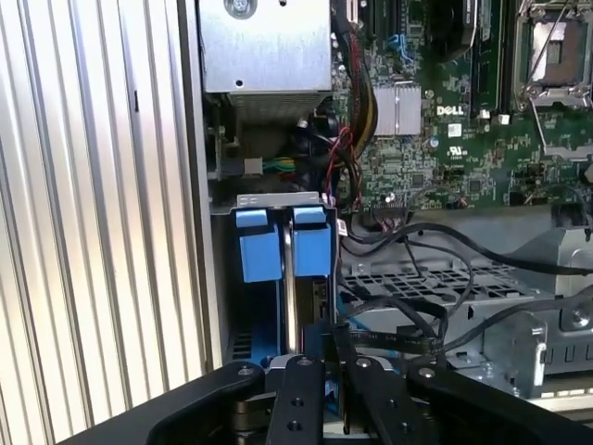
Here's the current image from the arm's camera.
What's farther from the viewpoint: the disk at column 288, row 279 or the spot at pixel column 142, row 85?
the spot at pixel column 142, row 85
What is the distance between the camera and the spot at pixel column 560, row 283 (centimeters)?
28.3 centimeters
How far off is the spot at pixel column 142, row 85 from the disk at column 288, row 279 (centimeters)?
24.0 centimeters
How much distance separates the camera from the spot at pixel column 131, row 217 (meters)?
0.344 meters
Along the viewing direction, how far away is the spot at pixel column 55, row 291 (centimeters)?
34.4 centimeters
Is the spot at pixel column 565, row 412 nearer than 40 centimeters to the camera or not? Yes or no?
yes
